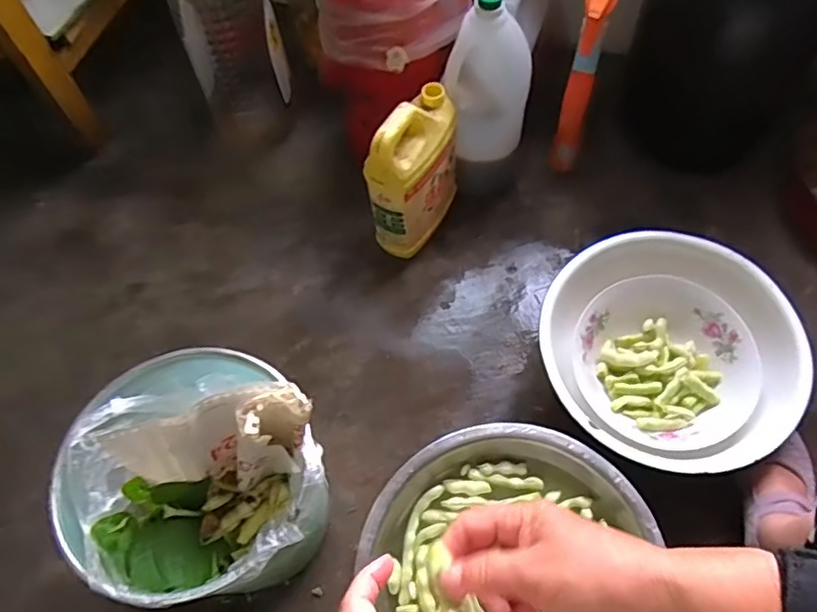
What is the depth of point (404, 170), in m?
0.729
